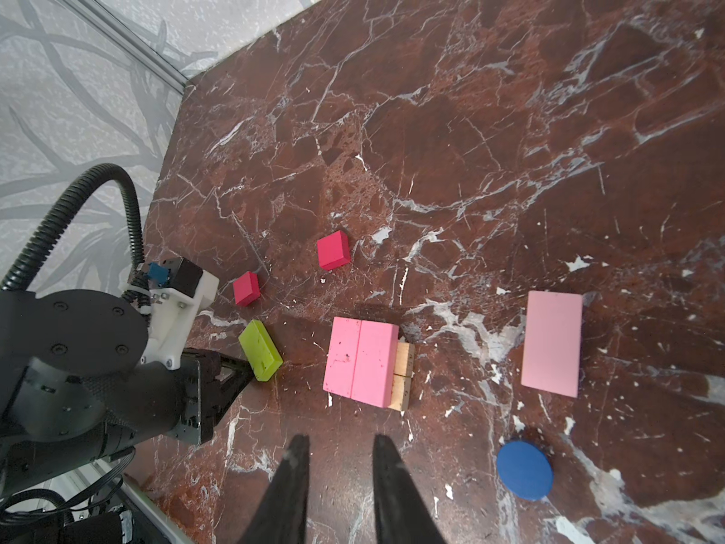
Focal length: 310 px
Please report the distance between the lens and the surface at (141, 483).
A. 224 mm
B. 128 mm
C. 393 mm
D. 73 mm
C.
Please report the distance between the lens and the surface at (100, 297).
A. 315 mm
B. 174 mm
B.
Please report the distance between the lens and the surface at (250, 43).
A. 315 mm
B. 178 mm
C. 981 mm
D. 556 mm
D.
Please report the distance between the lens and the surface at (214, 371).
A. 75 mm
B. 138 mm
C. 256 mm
C.
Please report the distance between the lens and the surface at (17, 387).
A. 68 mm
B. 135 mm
B.
